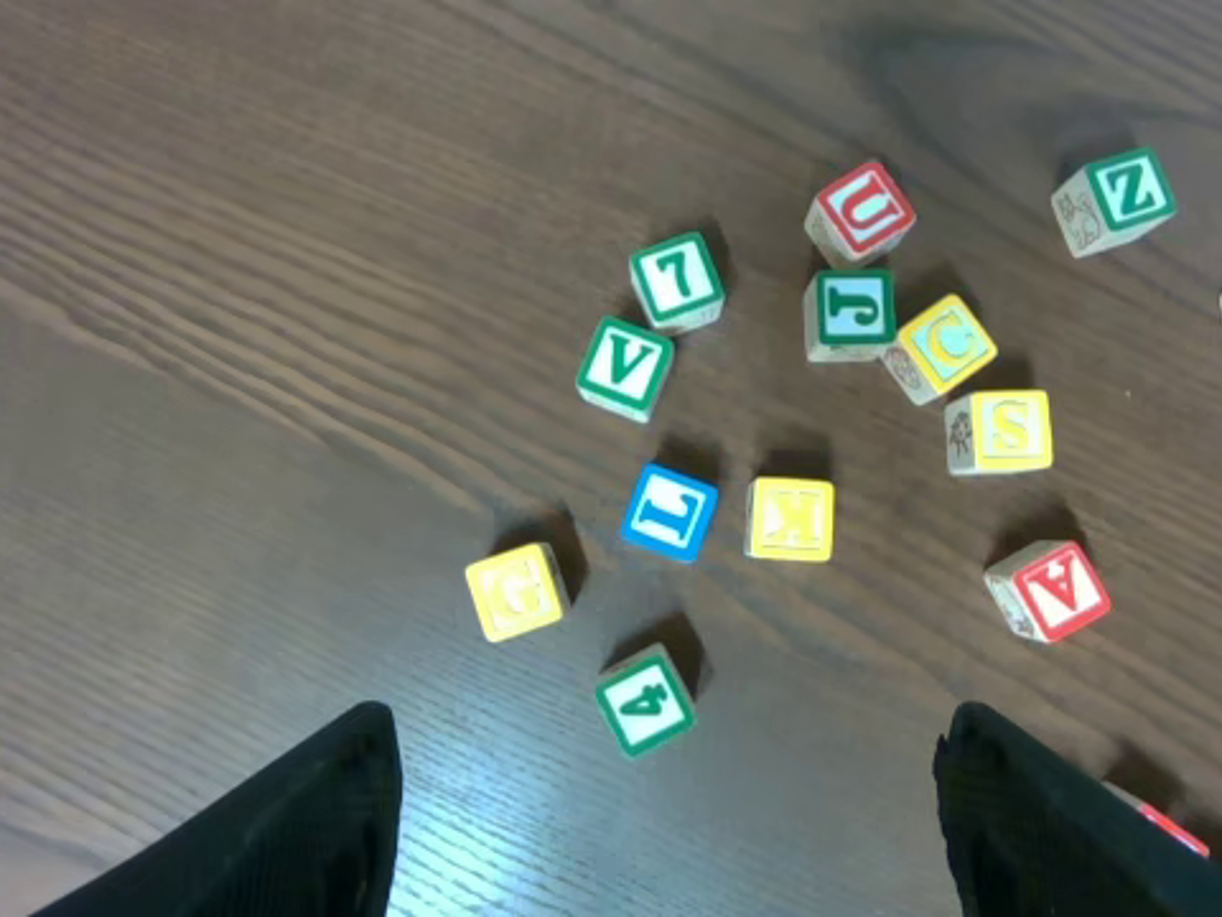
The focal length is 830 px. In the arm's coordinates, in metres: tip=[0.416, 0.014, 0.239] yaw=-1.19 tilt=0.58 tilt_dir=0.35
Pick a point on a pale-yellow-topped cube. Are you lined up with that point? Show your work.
Pale-yellow-topped cube: pixel (790, 500)
Where the gripper would land: (645, 615)
Offset right in the image ≈ 0.054 m
Offset up in the image ≈ 0.045 m
Image right, in the arm's axes = (cos(yaw), sin(yaw)) = (cos(-1.19), sin(-1.19)) = (0.372, -0.928)
Image up, in the arm's axes = (-sin(yaw), cos(yaw)) = (0.928, 0.372)
Move = offset right · image right + offset up · image up = 0.054 · (0.372, -0.928) + 0.045 · (0.928, 0.372) = (0.062, -0.033) m
Target = tip + move = (0.416, 0.014) + (0.062, -0.033) = (0.478, -0.019) m
Distance to move = √(0.062² + (-0.033)²) = 0.070 m
Lined up (within 0.02 m)? 0.070 ≥ 0.02, so no
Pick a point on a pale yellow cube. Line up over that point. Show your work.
Pale yellow cube: pixel (999, 421)
Where the gripper would land: (645, 615)
Offset right in the image ≈ 0.135 m
Offset up in the image ≈ 0.075 m
Image right, in the arm's axes = (cos(yaw), sin(yaw)) = (cos(-1.19), sin(-1.19)) = (0.372, -0.928)
Image up, in the arm's axes = (-sin(yaw), cos(yaw)) = (0.928, 0.372)
Move = offset right · image right + offset up · image up = 0.135 · (0.372, -0.928) + 0.075 · (0.928, 0.372) = (0.120, -0.097) m
Target = tip + move = (0.416, 0.014) + (0.120, -0.097) = (0.536, -0.083) m
Distance to move = √(0.120² + (-0.097)²) = 0.154 m
Already lined up (within 0.02 m)? 0.154 ≥ 0.02, so no
